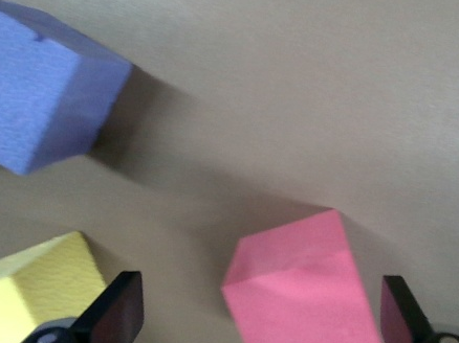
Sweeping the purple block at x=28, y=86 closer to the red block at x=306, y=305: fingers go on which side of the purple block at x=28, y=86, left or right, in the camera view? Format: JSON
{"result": "left"}
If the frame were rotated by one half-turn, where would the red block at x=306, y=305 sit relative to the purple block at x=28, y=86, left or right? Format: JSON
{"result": "left"}
